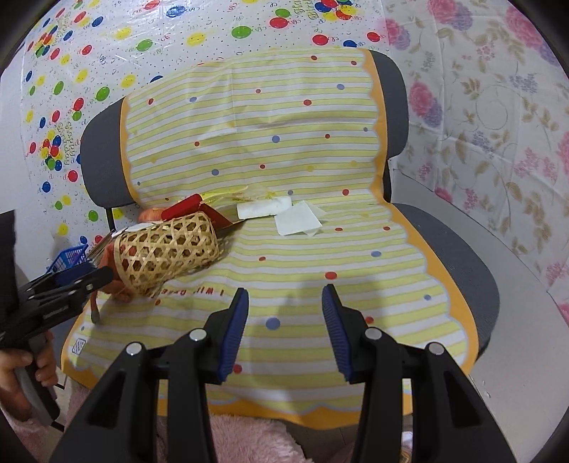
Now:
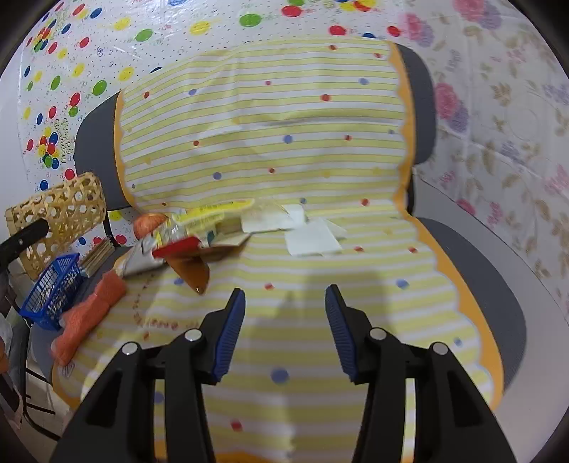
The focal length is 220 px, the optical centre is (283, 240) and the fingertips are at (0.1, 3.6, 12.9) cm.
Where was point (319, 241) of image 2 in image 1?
[304, 221]
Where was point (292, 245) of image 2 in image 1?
[281, 226]
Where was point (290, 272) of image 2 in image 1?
[280, 248]
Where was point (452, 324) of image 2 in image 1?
[422, 284]
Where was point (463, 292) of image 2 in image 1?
[430, 258]
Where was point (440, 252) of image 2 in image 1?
[411, 229]
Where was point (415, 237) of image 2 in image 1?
[389, 218]
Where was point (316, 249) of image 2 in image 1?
[301, 229]
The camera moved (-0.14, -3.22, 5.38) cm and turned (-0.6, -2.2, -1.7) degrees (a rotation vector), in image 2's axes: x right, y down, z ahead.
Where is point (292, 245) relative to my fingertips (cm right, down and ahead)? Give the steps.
Match in image 1: (281, 226)
Lens distortion: small
Without the rotation = (281, 226) rotated by (0.6, 2.2, 1.7) degrees = (290, 224)
Shift in y = 224 - 245 = -21 px
Pixels from centre = 224 - 240 = -16 px
Depth = (focal length · move down - pixels from centre · move ahead) / shift = (220 · (-3.22) - (-16) · 5.38) / (-21) = (-708.4 - (-86.08)) / (-21) = -622.32 / (-21) = 29.6 cm
Right of the camera = (x - centre x) · depth / focal length = (292 - 283) · 29.6 / 220 = 1.2 cm
Down from the camera = (y - centre y) · depth / focal length = (245 - 240) · 29.6 / 220 = 0.7 cm
Offset = (right, down, depth) - fingertips = (1.2, 0.7, 29.6) - (0.1, 3.6, 12.9) = (1.1, -2.9, 16.7) cm
Between the fingers? no
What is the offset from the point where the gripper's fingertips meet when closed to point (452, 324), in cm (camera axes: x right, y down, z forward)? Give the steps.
Match in image 1: (422, 284)
Lens distortion: too large to triangulate
Depth ≈ 16.6 cm
Right of the camera ≈ 17.6 cm
Down from the camera ≈ 8.8 cm
Offset = (right, down, depth) - fingertips = (17.6, 8.8, 16.6) - (0.1, 3.6, 12.9) = (17.5, 5.2, 3.7) cm
Between the fingers? no
